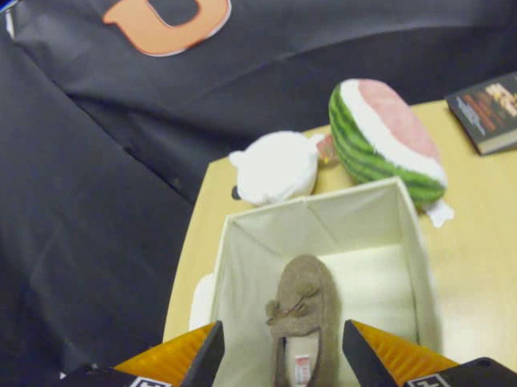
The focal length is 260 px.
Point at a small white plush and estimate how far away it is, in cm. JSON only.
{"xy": [276, 163], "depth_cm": 42.5}
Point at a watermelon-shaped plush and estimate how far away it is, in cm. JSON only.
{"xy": [387, 147], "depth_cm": 32.1}
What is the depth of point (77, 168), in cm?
58.2
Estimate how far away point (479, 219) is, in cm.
31.1
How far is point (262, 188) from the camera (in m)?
0.423
